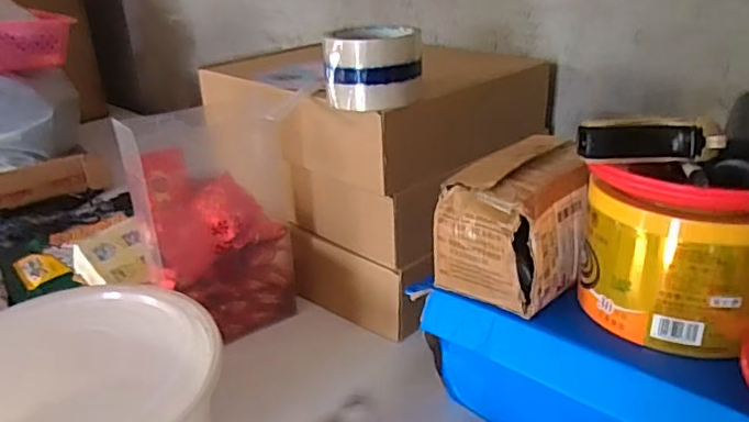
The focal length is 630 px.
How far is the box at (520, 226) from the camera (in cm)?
49.6
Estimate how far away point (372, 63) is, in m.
0.553
